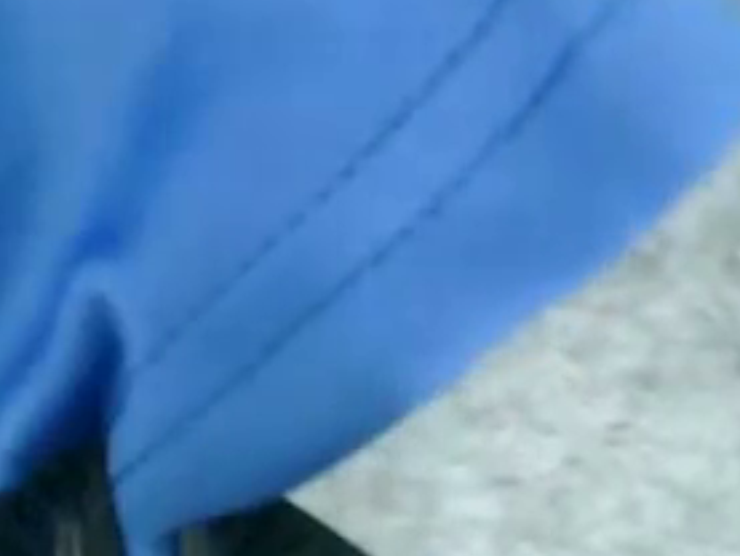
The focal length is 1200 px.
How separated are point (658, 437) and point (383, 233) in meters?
0.041

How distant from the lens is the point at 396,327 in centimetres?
11.7

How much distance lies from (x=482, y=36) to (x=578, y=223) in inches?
0.80

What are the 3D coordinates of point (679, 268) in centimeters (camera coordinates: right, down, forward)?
(3.0, -0.1, 12.5)

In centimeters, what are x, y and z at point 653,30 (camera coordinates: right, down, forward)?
(2.5, -2.2, 11.1)

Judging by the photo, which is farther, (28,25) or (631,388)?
(631,388)

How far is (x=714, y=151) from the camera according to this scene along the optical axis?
11.5cm

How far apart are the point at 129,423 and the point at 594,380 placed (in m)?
0.048

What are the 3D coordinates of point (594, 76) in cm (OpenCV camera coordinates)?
(2.0, -1.8, 11.1)

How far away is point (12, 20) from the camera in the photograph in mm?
106

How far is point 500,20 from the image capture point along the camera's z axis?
0.109 meters

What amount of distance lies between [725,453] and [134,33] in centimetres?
7.7

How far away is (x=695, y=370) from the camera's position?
13.0 cm

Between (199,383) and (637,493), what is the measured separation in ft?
0.167

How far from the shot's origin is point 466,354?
12.0 cm

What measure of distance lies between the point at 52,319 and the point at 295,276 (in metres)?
0.025

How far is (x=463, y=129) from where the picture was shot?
112 millimetres

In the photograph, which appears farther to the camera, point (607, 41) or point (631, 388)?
point (631, 388)

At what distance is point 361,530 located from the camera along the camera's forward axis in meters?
0.135

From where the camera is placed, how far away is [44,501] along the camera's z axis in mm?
115
